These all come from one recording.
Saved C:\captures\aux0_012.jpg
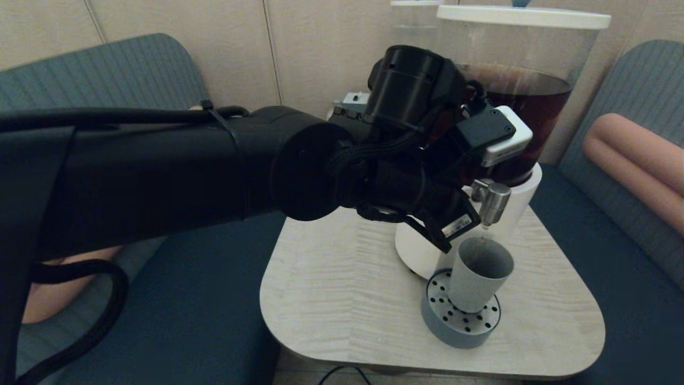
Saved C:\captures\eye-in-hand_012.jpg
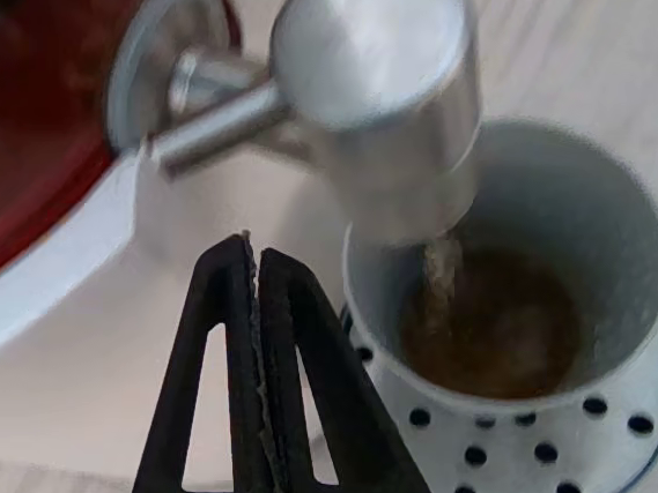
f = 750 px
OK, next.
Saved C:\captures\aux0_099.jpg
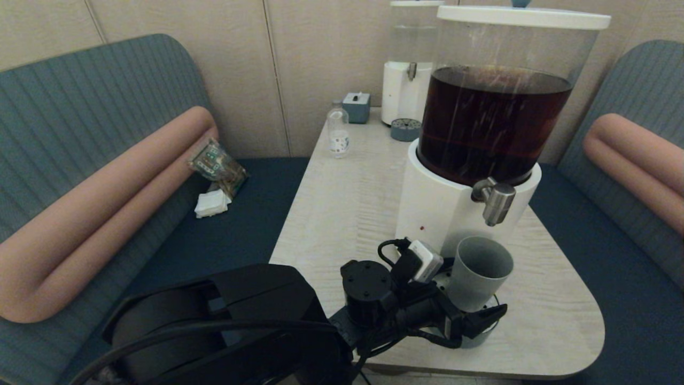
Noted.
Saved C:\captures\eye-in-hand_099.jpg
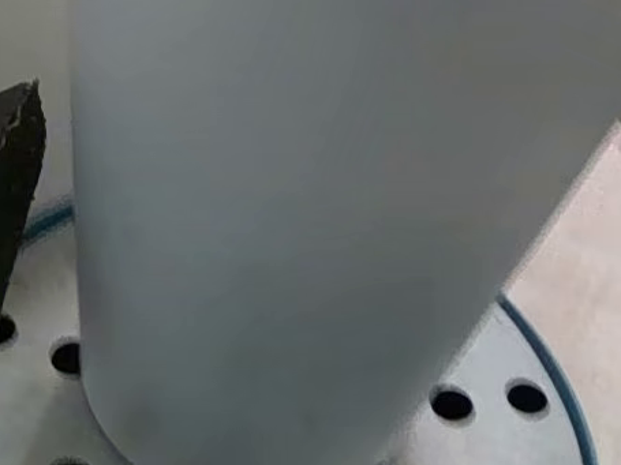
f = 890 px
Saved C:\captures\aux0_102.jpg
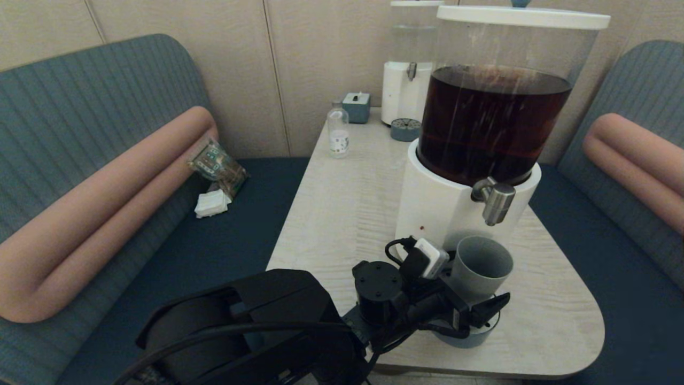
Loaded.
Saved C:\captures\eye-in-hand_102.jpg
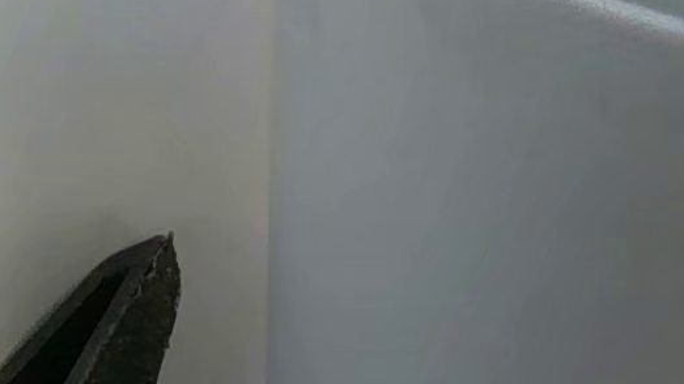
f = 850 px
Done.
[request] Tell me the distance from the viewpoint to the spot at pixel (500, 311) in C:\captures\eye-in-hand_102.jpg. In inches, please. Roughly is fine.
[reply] 3
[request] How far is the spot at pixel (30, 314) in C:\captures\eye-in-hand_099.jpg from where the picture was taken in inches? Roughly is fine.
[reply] 6
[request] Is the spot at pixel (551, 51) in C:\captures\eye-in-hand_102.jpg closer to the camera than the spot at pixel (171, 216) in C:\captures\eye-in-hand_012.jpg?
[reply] Yes.
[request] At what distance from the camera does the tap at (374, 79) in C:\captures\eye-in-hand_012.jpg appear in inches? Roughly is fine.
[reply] 4
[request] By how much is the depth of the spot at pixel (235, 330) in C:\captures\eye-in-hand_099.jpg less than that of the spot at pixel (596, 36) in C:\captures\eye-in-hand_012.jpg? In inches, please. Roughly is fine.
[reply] 11
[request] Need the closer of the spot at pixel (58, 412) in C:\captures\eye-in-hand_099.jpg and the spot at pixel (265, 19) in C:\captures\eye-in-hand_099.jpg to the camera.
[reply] spot at pixel (265, 19) in C:\captures\eye-in-hand_099.jpg
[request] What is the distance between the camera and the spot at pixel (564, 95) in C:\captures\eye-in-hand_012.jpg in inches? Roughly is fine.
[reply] 15
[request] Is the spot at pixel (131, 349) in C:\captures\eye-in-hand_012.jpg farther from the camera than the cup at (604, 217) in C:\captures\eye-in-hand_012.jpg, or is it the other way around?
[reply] cup at (604, 217) in C:\captures\eye-in-hand_012.jpg
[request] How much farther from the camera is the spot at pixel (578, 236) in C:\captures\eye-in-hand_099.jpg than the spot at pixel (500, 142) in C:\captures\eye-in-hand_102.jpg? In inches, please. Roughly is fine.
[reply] 9
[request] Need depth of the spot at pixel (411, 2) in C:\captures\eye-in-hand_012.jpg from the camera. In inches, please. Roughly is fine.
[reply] 4
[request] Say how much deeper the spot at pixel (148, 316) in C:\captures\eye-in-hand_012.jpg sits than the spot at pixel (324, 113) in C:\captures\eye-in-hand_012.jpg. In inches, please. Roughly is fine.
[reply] 2
